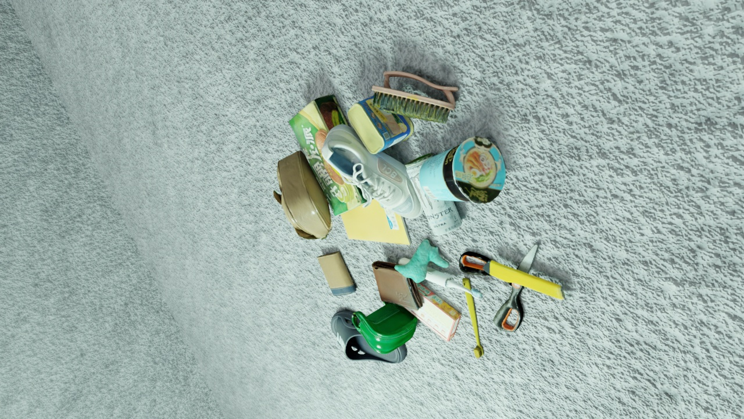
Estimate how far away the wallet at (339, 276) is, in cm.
138.9
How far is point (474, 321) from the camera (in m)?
1.09
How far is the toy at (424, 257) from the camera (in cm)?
109.0
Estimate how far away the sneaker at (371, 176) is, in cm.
101.4
